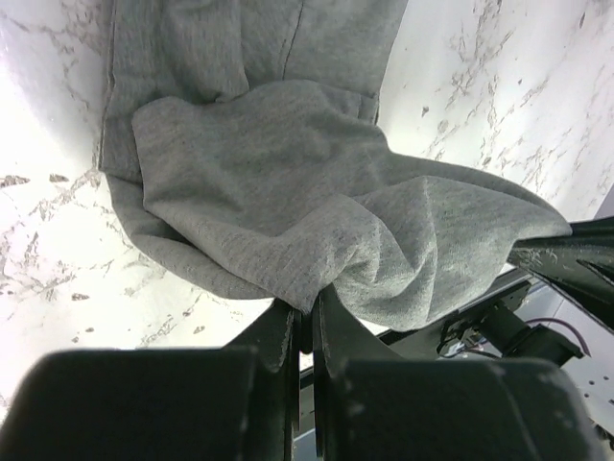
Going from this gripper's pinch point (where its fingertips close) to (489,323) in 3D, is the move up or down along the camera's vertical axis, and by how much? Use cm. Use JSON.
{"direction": "down", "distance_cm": 13.0}

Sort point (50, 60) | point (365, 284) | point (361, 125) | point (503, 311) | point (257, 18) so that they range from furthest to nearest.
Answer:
1. point (503, 311)
2. point (361, 125)
3. point (257, 18)
4. point (50, 60)
5. point (365, 284)

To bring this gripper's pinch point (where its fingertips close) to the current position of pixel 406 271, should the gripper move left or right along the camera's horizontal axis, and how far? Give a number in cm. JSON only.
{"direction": "right", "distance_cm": 3.9}

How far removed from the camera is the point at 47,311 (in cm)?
25.2

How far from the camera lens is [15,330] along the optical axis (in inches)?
9.79

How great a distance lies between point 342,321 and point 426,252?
2.93 inches

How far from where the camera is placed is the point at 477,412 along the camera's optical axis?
3.0 cm

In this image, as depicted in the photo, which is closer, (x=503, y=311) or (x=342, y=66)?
(x=342, y=66)

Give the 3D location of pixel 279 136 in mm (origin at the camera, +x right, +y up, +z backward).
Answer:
(-20, 57, -226)

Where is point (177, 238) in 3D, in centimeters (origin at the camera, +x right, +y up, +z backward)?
(-7.3, -0.4, -20.2)

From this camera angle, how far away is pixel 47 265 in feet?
0.772

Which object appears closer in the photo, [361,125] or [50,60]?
[50,60]

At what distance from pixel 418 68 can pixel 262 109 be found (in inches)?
5.69

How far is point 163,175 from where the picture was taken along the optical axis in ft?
0.655

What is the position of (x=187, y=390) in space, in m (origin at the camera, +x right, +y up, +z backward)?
(-0.011, -0.013, -0.031)

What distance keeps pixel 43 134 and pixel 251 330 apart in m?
0.183

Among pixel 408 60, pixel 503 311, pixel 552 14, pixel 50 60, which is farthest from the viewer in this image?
pixel 503 311

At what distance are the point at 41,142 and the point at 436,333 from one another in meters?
0.552

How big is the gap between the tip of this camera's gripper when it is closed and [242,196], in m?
0.081

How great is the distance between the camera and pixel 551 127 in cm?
43.2

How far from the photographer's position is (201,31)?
192mm

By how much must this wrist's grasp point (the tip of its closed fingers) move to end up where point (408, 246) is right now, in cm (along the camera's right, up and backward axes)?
(4.1, 1.3, -0.6)

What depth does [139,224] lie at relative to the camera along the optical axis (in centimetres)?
20.5

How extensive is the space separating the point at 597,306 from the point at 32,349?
358 mm

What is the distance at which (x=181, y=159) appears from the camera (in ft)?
0.655

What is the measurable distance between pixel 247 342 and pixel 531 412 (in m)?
0.059

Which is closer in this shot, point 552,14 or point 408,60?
point 408,60
